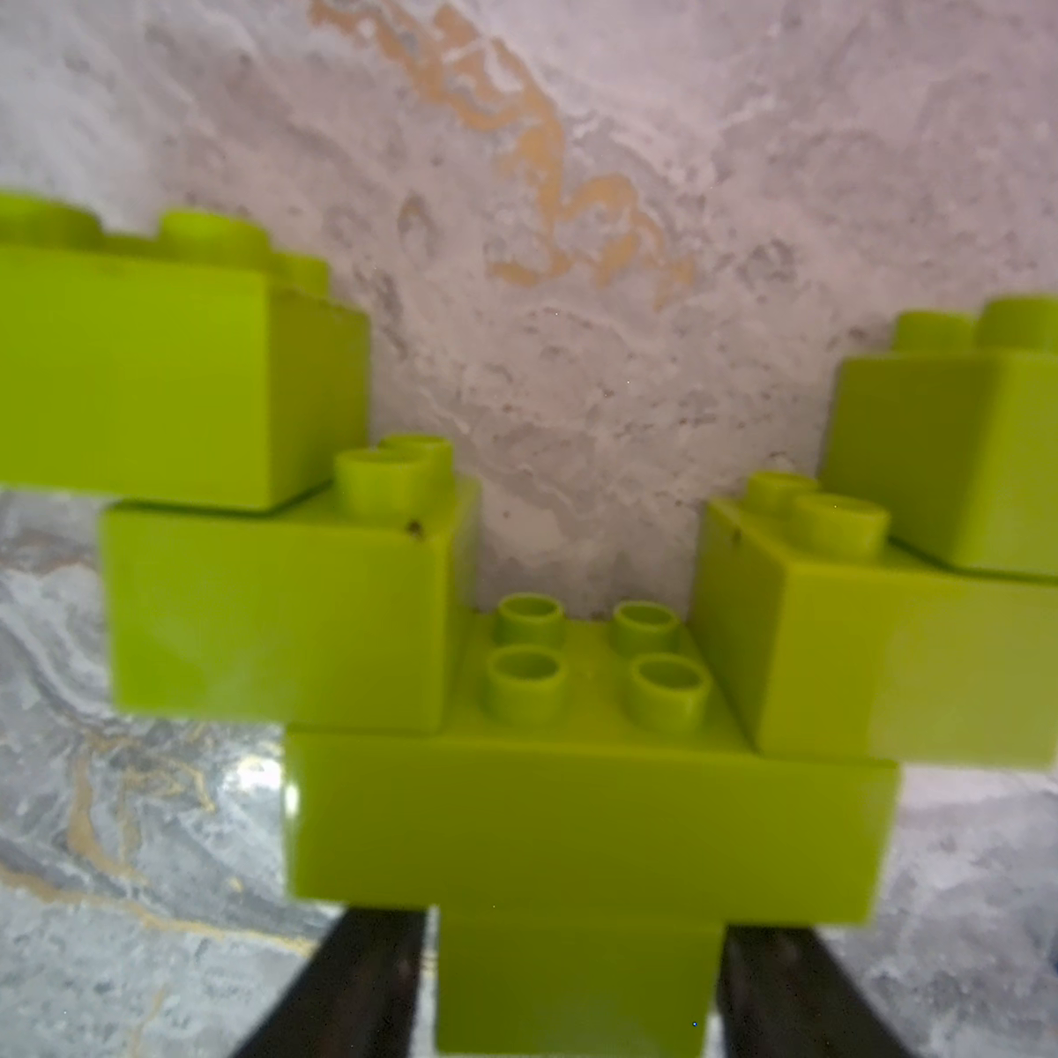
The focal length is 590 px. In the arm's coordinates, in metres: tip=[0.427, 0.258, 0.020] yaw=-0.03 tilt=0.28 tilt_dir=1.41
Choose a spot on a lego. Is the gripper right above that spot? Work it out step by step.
Lego: at (584, 807)
Spot straight below the gripper: (565, 856)
Error right in the image ≈ 0.001 m
Error up in the image ≈ 0.029 m
Image right, in the arm's axes = (cos(yaw), sin(yaw)) = (cos(-0.03), sin(-0.03)) = (1.000, -0.030)
Image up, in the arm's axes = (-sin(yaw), cos(yaw)) = (0.030, 1.000)
Move = error right × image right + error up × image up = 0.001 × (1.000, -0.030) + 0.029 × (0.030, 1.000) = (0.002, 0.029) m
Goal = tip + move = (0.427, 0.258) + (0.002, 0.029) = (0.429, 0.287) m
Distance to move = √(0.002² + 0.029²) = 0.029 m
Lined up (within 0.02 m)? 0.029 ≥ 0.02, so no
